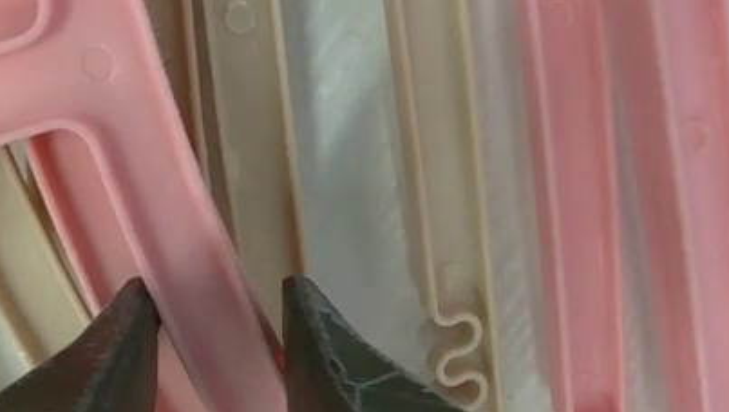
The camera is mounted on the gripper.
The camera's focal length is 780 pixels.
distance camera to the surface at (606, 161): 17.7 cm.
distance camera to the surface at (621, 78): 17.3 cm.
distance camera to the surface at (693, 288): 18.1 cm.
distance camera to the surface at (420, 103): 17.2 cm.
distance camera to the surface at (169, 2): 15.2 cm.
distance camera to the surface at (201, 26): 15.5 cm.
